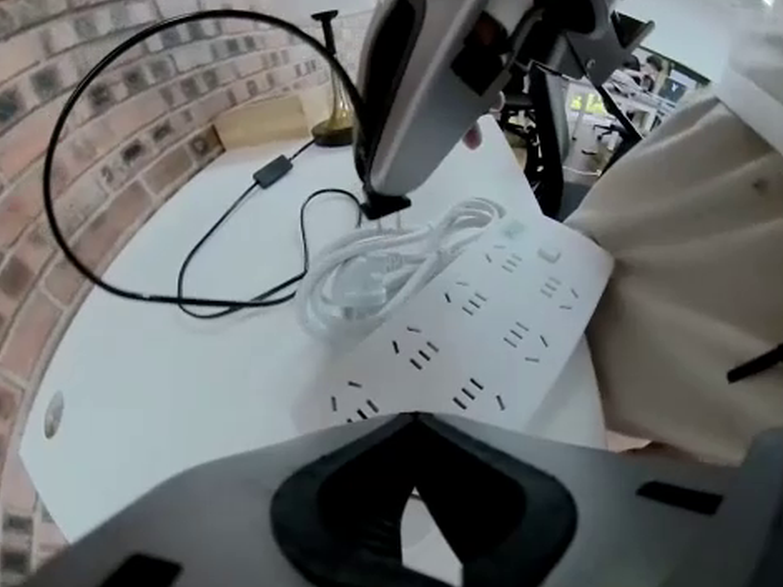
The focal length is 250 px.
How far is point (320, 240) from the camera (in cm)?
23.5
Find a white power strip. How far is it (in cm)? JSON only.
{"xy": [484, 340], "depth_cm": 13.0}
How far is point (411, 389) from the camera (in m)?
0.129
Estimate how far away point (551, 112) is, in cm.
41.0
